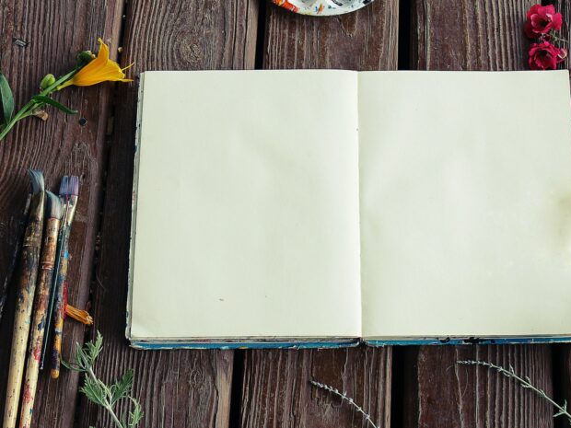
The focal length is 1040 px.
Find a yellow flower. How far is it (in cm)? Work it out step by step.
Position in the image: (99, 71)
Edge pixels: (58, 86), (131, 64)
Apparent size = √((131 − 58)² + (86 − 64)²) = 76 px
Real size ≈ 6.5 cm
Depth = focal length × real size / apparent size = 1040 × 6.5 / 76 = 88.9 cm
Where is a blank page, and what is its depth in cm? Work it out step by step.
Position in the image: (246, 205)
Edge pixels: (235, 338), (255, 73)
Apparent size = √((255 − 235)² + (338 − 73)²) = 266 px
Real size ≈ 22.2 cm
Depth = focal length × real size / apparent size = 1040 × 22.2 / 266 = 86.8 cm
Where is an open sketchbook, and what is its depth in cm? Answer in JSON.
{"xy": [355, 210], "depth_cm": 86.8}
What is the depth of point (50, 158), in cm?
88.9
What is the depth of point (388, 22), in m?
0.935
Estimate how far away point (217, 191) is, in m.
0.870
